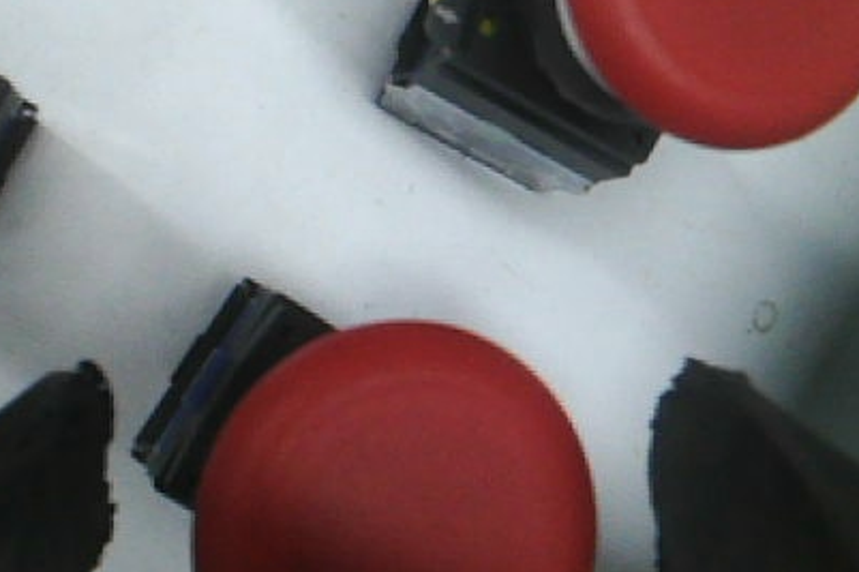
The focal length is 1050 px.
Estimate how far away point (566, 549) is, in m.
0.099
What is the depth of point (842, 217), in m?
0.197
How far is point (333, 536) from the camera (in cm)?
9.4
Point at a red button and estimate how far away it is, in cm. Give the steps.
Location: (395, 536)
Opposite edges: (196, 534), (594, 534)
Apparent size = 594 - 196 = 398 px
Physical size ~ 3.8 cm
Distance from the camera = focal length * physical size / apparent size = 1050 * 3.8 / 398 = 10.0 cm
